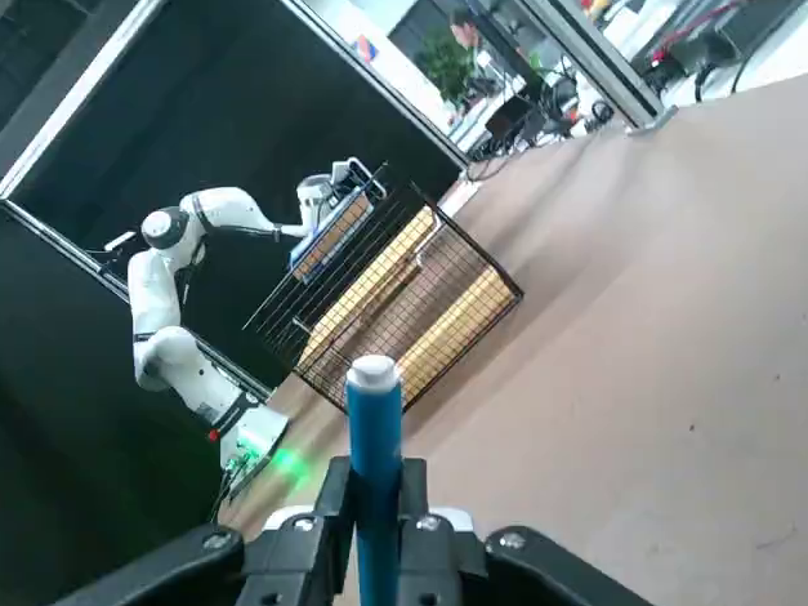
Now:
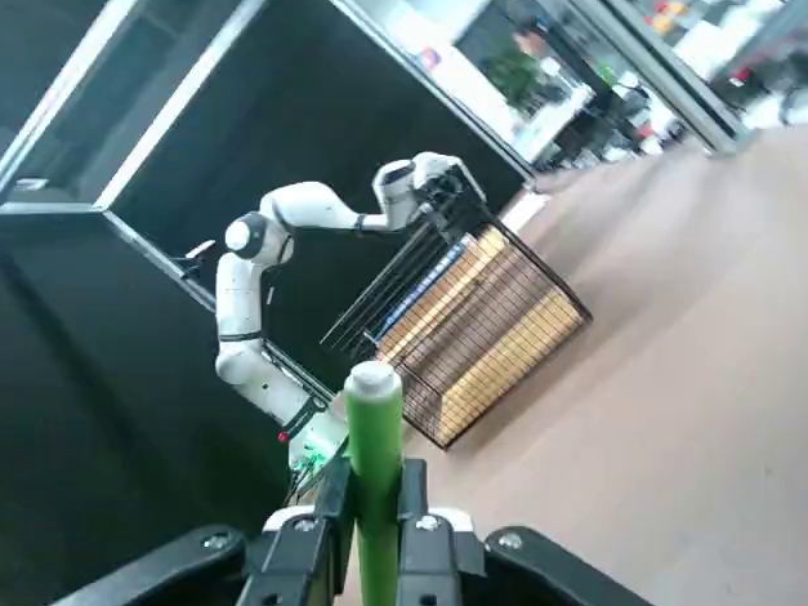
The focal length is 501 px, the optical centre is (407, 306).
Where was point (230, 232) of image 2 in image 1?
[148, 221]
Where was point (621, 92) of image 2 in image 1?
[551, 81]
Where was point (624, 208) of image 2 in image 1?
[553, 188]
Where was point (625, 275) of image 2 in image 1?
[555, 251]
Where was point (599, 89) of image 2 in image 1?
[530, 79]
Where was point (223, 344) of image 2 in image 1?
[142, 341]
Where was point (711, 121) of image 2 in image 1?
[633, 99]
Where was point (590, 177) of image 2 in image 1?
[521, 161]
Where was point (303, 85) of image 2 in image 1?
[228, 67]
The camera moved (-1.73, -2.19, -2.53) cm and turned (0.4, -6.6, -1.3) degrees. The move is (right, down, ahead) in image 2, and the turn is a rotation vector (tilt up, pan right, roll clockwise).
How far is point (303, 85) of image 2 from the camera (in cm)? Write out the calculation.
In image 1: (228, 67)
Lens distortion: small
Without the rotation = (228, 67) rotated by (-0.4, 6.6, 1.3) degrees = (296, 76)
Shift in y = 76 − 85 = -9 px, too small to triangulate
Depth ≈ 168.0 cm
